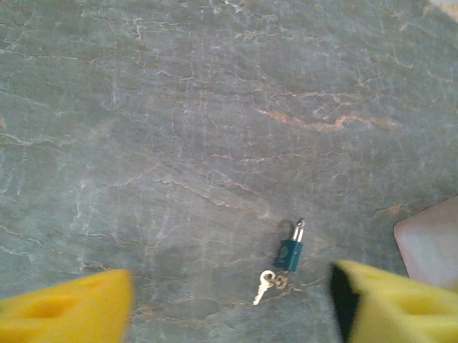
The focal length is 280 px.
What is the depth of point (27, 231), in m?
0.194
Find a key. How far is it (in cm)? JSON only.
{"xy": [268, 275], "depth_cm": 24.4}
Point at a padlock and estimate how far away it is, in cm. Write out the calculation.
Location: (290, 250)
Edges: (282, 240), (302, 247)
Span in pixels = sqrt((302 - 282)^2 + (247 - 240)^2) = 21 px
True span: about 1.8 cm
Distance = focal length * true span / span in pixels = 280 * 1.8 / 21 = 24.0 cm
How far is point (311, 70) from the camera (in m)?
0.312
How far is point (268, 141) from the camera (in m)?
0.273
